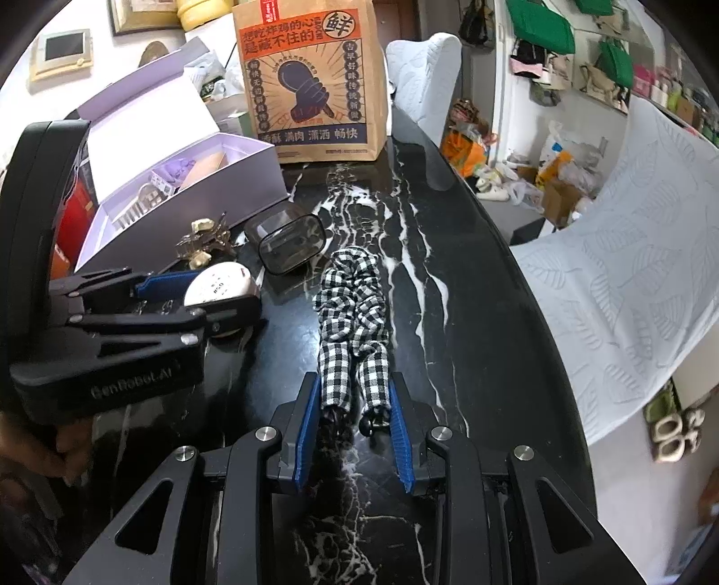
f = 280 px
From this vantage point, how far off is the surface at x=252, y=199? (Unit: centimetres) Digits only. 23.6
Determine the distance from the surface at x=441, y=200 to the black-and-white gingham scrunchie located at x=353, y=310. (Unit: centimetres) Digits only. 14.8
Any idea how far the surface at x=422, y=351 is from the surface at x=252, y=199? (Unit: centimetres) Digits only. 20.5
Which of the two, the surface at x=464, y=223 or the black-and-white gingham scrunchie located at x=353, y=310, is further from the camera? surface at x=464, y=223
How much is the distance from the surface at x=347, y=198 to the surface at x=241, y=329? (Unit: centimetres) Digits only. 15.4
